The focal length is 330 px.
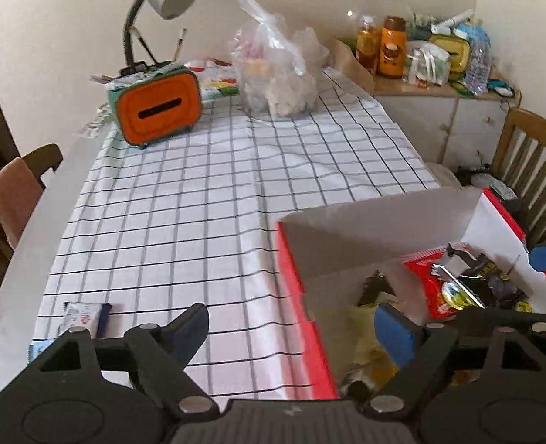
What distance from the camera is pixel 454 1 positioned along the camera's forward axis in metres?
0.871

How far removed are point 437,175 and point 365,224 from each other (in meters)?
0.699

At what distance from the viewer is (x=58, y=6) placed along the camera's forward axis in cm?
70.6

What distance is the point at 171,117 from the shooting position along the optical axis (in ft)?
2.144

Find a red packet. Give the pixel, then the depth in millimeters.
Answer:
(429, 280), 359 millimeters

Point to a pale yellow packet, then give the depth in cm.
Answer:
[365,324], 32.3 cm

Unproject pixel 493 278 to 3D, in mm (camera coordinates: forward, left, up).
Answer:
(275, -225, -57)

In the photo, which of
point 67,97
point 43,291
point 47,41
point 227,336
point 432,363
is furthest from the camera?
point 67,97

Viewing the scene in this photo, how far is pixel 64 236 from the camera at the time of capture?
0.484m

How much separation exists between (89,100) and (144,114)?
0.545 meters

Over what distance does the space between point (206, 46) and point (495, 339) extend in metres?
1.085

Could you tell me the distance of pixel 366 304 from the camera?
344mm

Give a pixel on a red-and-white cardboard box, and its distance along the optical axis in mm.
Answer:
[383,219], 369 mm

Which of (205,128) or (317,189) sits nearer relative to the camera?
(317,189)

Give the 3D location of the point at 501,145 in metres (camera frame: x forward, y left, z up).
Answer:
(0.913, -0.794, 0.277)

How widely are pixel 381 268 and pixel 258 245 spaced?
0.170 meters

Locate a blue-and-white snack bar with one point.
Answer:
[84, 317]

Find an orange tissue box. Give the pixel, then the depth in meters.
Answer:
(158,108), 0.627 meters

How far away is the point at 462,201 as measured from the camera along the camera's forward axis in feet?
1.226

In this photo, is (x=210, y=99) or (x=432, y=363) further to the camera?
(x=210, y=99)

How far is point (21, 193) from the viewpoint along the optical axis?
2.087 ft

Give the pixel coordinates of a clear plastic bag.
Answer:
(278, 66)

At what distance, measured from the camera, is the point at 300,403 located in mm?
59
